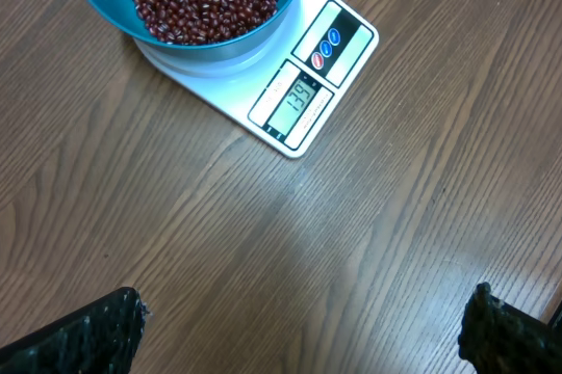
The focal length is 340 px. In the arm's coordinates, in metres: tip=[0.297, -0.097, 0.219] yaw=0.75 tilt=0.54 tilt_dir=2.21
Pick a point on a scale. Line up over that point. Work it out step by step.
Scale: pixel (278, 87)
Going straight down, the gripper lands at: (290, 241)
Offset right in the image ≈ -0.014 m
Offset up in the image ≈ 0.142 m
Image right, in the arm's axes = (cos(yaw), sin(yaw)) = (cos(0.75), sin(0.75)) = (0.732, 0.682)
Image up, in the arm's axes = (-sin(yaw), cos(yaw)) = (-0.682, 0.732)
Move = offset right * image right + offset up * image up = -0.014 * (0.732, 0.682) + 0.142 * (-0.682, 0.732) = (-0.107, 0.094) m
New position = tip + move = (0.297, -0.097) + (-0.107, 0.094) = (0.190, -0.003) m
Distance to move = sqrt((-0.107)^2 + 0.094^2) = 0.142 m
Lined up to begin with (within 0.02 m)? 0.142 >= 0.02, so no
